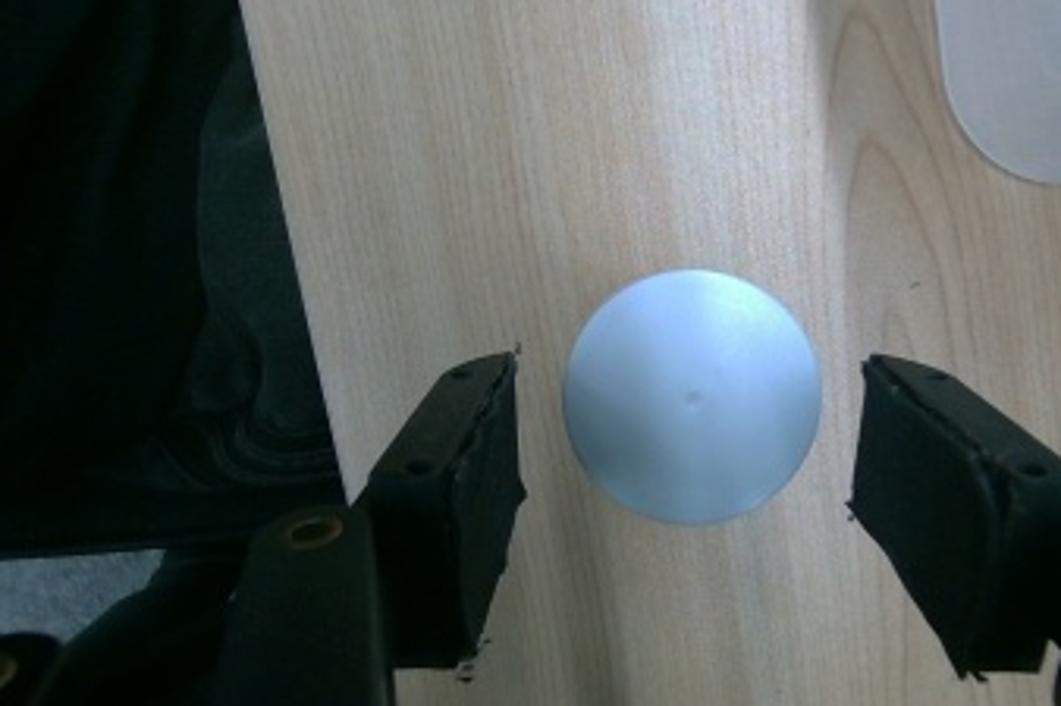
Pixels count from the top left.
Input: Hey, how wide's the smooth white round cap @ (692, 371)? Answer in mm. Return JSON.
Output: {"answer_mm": 40}
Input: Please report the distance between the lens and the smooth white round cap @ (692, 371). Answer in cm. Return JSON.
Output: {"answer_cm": 10.6}
